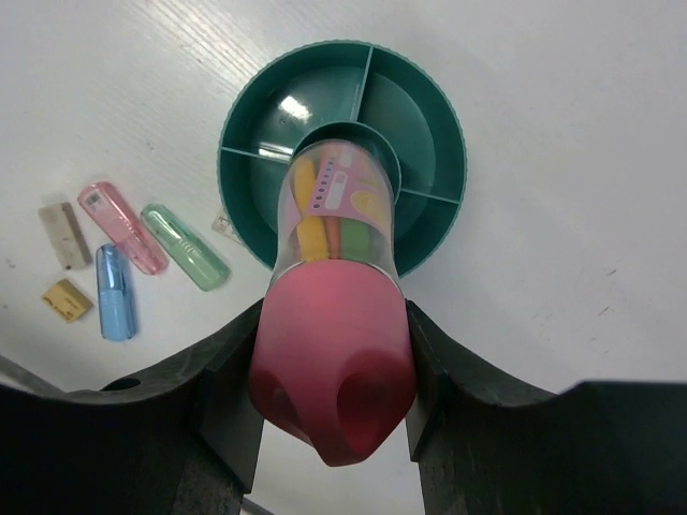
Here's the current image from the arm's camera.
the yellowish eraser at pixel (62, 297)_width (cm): 3.3
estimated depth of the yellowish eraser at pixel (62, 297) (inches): 13.7
